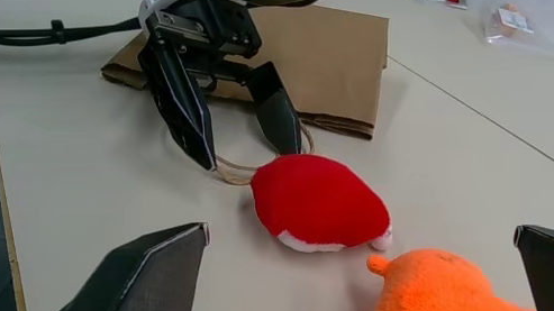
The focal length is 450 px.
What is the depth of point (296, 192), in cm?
21.2
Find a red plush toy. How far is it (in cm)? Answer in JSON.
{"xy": [314, 204], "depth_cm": 21.2}
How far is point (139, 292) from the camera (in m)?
0.07
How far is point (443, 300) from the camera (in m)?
0.16
